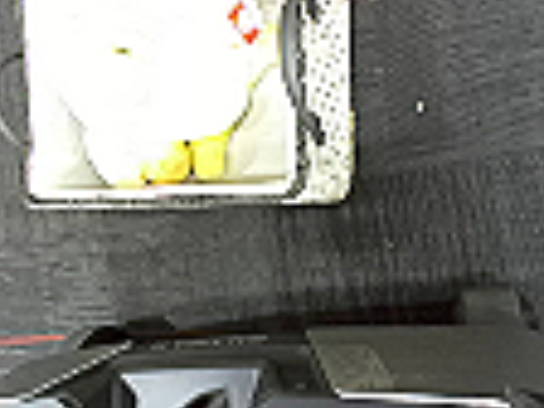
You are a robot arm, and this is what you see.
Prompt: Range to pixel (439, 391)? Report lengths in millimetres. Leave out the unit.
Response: 287

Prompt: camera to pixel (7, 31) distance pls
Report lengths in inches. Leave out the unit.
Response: 32.3

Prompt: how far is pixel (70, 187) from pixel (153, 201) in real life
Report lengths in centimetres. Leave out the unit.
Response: 17.7

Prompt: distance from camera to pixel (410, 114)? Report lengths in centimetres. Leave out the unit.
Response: 53.2

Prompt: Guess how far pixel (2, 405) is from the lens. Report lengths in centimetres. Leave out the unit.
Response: 47.1

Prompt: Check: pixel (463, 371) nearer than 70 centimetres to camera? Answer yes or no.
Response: Yes.

